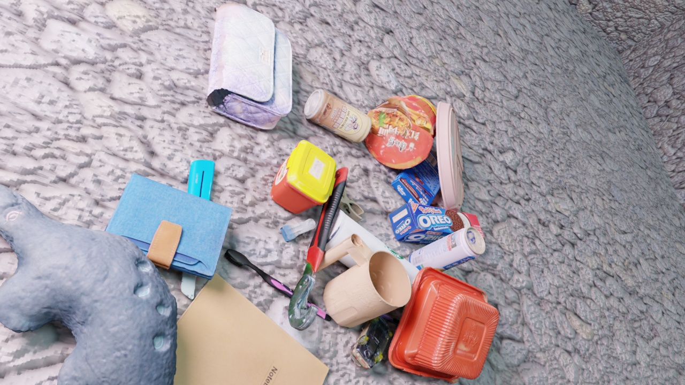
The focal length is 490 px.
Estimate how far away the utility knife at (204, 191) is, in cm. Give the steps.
Edge pixels: (203, 159), (185, 296)
Real span across the view ~ 18.0 cm
Span in pixels = sqrt((203 - 185)**2 + (296 - 159)**2) = 138 px
Distance from the camera = focal length * real span / span in pixels = 490 * 18.0 / 138 = 63.9 cm
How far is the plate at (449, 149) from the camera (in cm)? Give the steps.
Edge pixels: (444, 102), (454, 209)
Real span across the view ~ 21.9 cm
Span in pixels = sqrt((454 - 444)**2 + (209 - 102)**2) = 107 px
Distance from the camera = focal length * real span / span in pixels = 490 * 21.9 / 107 = 100.3 cm
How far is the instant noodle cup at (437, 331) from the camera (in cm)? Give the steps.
Edge pixels: (460, 280), (424, 376)
Real span across the view ~ 16.1 cm
Span in pixels = sqrt((460 - 424)**2 + (376 - 280)**2) = 103 px
Distance from the camera = focal length * real span / span in pixels = 490 * 16.1 / 103 = 76.6 cm
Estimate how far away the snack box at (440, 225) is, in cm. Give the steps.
Edge pixels: (389, 220), (481, 229)
Real span across the view ~ 17.6 cm
Span in pixels = sqrt((481 - 389)**2 + (229 - 220)**2) = 92 px
Distance from the camera = focal length * real span / span in pixels = 490 * 17.6 / 92 = 93.7 cm
